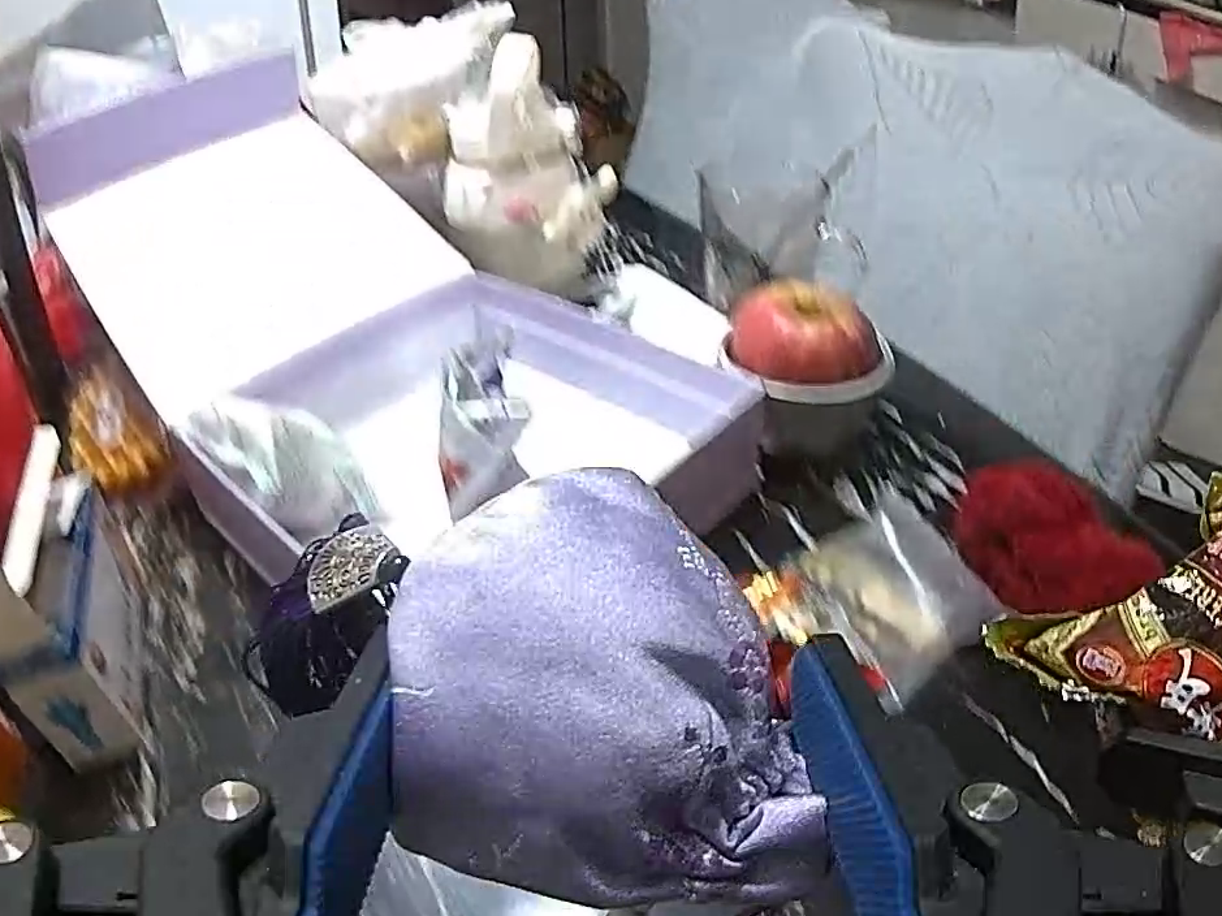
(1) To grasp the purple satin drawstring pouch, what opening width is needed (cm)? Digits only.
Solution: 5.0
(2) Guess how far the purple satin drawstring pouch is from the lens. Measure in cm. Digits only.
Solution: 9.3
